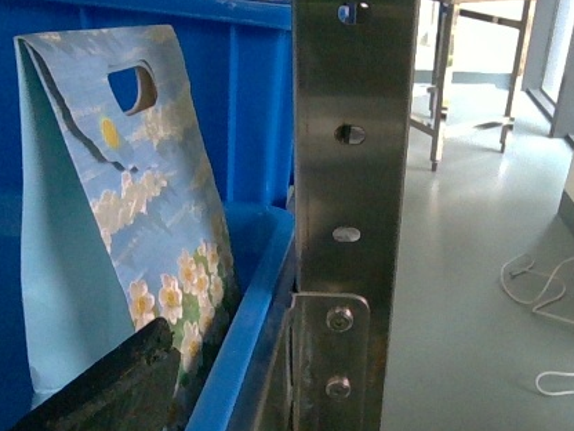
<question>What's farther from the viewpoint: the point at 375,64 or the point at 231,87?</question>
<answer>the point at 231,87</answer>
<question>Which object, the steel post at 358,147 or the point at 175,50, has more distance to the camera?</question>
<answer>the point at 175,50</answer>
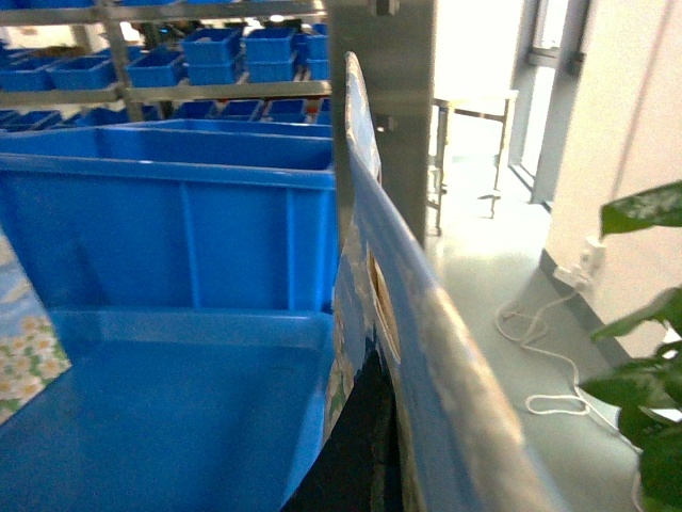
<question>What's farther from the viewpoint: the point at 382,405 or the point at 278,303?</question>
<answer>the point at 278,303</answer>
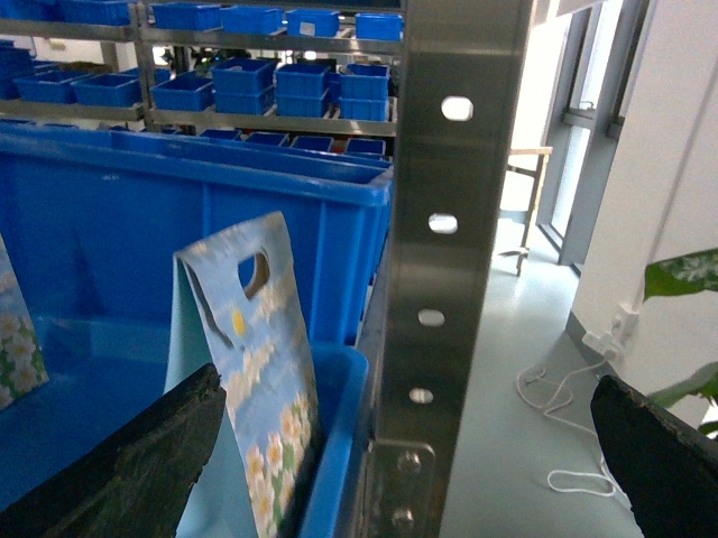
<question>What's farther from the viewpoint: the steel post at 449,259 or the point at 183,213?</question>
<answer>the point at 183,213</answer>
